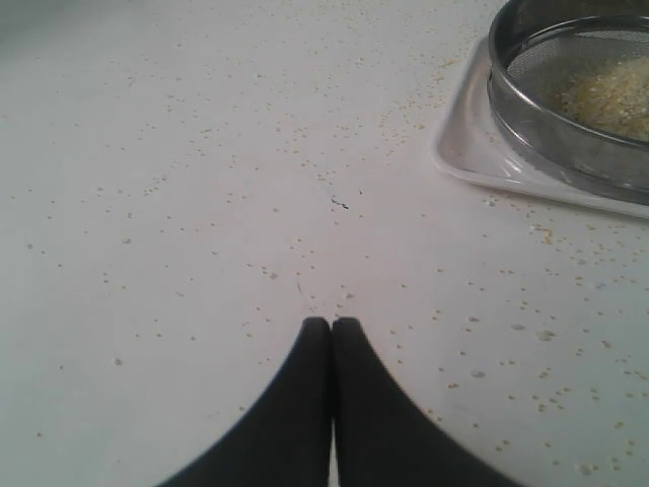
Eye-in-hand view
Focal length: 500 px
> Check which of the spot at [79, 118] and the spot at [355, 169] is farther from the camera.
The spot at [79, 118]
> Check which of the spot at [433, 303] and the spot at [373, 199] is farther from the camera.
The spot at [373, 199]
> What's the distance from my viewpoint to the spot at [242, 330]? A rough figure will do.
27 cm
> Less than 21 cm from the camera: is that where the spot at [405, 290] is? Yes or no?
No
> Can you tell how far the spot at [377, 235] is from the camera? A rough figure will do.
30 cm
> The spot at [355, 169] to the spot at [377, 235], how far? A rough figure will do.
6 cm
